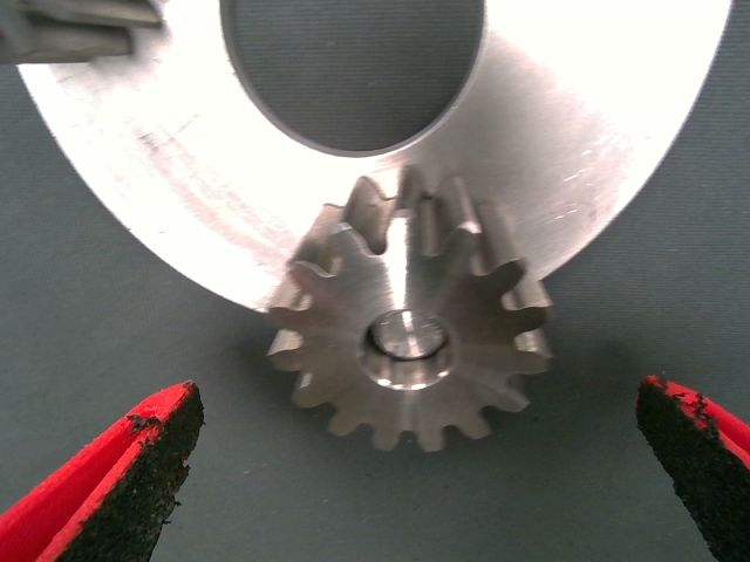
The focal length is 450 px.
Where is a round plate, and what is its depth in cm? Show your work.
Location: (571, 105)
Edges: (67, 155), (662, 155)
Size in pixels = 662 − 67 = 595 px
Real size ≈ 12.5 cm
Distance from the camera = focal length × real size ÷ size in pixels = 450 × 12.5 ÷ 595 = 9.5 cm
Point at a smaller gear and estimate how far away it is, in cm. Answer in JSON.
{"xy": [40, 29], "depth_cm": 6.4}
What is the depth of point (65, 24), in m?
0.07
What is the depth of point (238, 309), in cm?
12.1
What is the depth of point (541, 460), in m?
0.14
